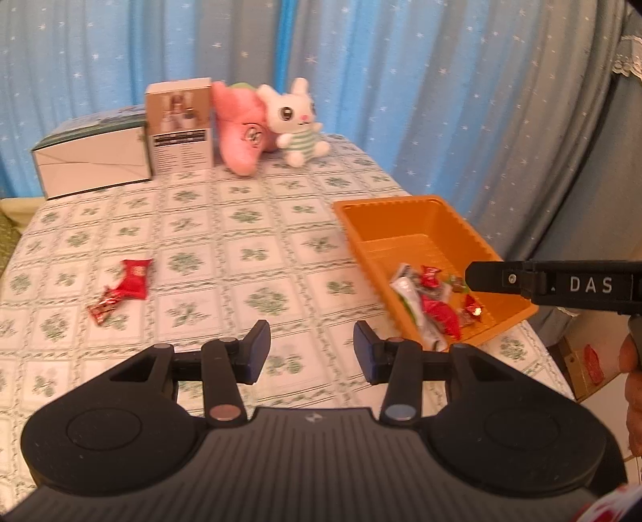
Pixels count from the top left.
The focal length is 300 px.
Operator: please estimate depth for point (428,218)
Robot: about 500 mm
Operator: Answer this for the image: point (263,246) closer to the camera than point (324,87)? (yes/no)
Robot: yes
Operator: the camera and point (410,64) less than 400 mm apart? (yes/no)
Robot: no
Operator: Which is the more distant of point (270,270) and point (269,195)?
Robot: point (269,195)
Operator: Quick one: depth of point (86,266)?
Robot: about 362 mm
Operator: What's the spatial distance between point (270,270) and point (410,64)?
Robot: about 758 mm
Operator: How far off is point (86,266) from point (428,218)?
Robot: about 572 mm
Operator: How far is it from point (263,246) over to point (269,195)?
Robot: about 137 mm
